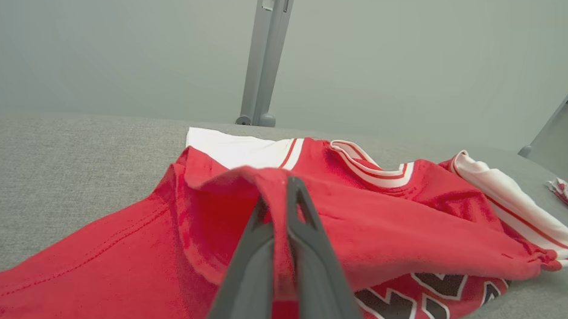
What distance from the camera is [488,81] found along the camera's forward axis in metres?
0.820

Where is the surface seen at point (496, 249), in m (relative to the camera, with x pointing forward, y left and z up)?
(0.216, -0.159, -0.067)

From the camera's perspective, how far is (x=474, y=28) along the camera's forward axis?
0.715 m

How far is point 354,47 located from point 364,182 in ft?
1.553

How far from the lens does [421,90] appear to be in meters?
0.782

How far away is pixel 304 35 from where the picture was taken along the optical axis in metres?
0.626

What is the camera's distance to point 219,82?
0.628 meters

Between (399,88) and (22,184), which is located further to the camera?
(399,88)

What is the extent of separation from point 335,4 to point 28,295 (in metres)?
0.648

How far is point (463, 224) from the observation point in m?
0.218

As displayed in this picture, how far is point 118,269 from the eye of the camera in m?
0.162

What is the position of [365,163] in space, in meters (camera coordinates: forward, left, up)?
(0.307, -0.085, -0.004)

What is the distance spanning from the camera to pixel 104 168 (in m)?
0.239

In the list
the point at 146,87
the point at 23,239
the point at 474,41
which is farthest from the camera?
the point at 474,41

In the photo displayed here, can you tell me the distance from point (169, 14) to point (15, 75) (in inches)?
11.99

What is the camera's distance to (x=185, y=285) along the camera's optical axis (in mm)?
165

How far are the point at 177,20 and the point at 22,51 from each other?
0.279 metres

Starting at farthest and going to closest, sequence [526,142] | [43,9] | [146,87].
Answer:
1. [526,142]
2. [146,87]
3. [43,9]

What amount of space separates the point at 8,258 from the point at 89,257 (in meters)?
0.046

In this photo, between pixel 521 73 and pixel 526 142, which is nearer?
pixel 521 73

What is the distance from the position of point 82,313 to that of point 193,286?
0.182ft

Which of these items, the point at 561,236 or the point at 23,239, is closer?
the point at 23,239

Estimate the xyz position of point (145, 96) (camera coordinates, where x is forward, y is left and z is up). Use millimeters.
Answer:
(600, 283, 131)
